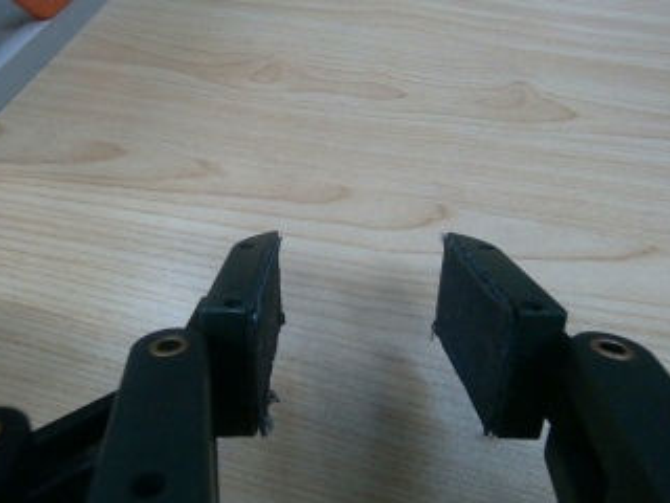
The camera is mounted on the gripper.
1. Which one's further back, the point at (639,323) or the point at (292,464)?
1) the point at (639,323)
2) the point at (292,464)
1) the point at (639,323)
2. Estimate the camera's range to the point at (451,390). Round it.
5 in
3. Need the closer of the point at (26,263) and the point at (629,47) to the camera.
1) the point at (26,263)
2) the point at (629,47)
1) the point at (26,263)
